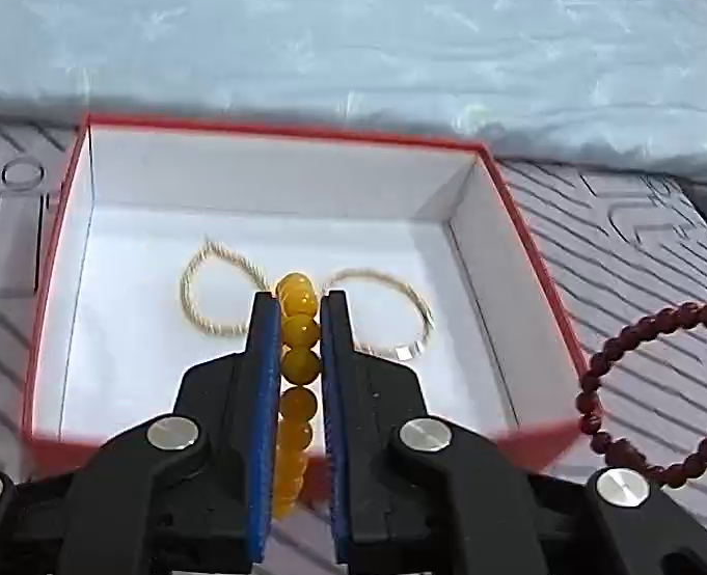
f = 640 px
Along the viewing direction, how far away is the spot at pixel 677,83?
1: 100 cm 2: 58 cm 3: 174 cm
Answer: 2
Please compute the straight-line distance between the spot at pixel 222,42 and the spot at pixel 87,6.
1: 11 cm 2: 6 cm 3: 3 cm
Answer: 1
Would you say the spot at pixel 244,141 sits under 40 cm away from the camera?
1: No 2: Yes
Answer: 2
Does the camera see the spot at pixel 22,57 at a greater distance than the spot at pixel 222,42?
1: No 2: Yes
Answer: 1
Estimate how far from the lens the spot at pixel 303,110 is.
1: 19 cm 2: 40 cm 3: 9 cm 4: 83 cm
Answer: 2
